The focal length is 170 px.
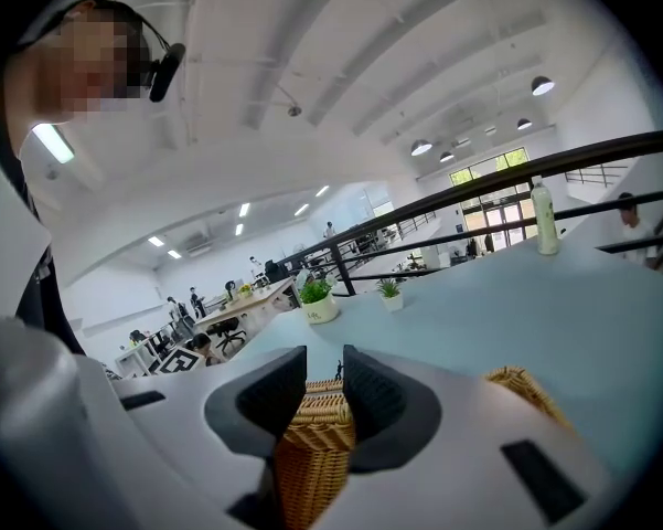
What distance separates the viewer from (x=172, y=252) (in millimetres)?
3626

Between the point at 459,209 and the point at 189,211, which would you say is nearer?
the point at 189,211

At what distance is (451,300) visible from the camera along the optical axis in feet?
1.18

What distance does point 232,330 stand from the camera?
2.54 metres

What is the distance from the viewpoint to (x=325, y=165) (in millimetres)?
3332

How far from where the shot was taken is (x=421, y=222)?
227.19 inches

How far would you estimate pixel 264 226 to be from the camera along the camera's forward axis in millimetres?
5184

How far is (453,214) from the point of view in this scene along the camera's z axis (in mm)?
5101

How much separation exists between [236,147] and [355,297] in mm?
3184

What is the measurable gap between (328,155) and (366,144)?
1729 millimetres

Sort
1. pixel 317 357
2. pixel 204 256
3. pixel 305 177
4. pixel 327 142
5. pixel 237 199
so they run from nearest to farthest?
pixel 317 357
pixel 237 199
pixel 305 177
pixel 327 142
pixel 204 256

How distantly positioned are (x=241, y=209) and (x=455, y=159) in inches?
275.52

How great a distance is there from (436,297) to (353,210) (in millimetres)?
5665

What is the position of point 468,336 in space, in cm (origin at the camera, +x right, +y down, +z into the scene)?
(24.9, 12.9, 24.1)

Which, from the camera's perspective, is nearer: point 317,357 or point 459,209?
point 317,357

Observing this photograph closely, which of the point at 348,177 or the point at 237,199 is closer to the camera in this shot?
the point at 237,199

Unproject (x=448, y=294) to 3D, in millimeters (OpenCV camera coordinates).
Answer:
(311, 77, 390)

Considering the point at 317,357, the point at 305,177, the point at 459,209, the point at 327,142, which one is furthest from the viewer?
the point at 459,209

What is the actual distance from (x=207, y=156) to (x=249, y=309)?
2.49 metres

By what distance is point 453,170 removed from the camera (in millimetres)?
4497

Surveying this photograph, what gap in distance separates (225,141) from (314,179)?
179.8 cm

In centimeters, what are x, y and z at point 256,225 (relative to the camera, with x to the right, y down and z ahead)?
(-242.3, -127.1, 503.7)

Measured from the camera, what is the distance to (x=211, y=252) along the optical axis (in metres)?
4.29
